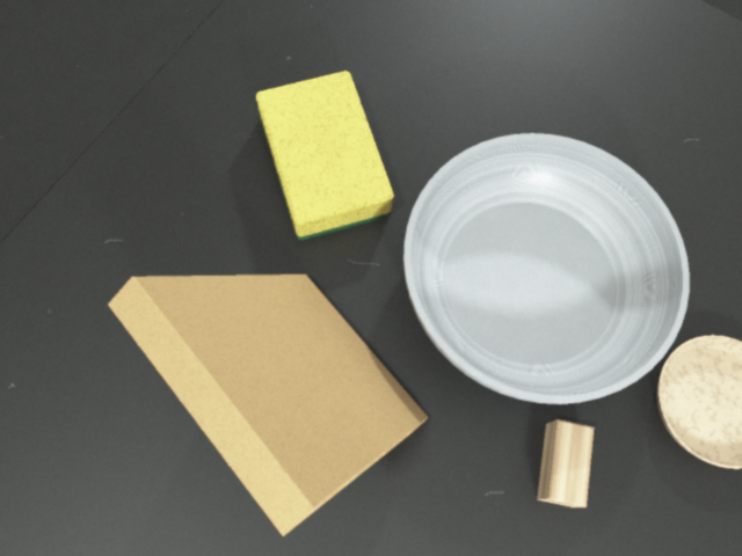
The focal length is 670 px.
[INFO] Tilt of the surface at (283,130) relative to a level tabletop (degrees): 0 degrees
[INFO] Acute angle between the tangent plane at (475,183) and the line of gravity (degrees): 42 degrees
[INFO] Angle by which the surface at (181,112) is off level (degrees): 0 degrees
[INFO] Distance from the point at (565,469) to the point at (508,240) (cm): 16.2 centimeters
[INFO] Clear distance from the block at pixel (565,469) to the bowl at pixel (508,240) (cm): 1.2 centimeters
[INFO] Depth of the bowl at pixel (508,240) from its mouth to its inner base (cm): 4.3 centimeters
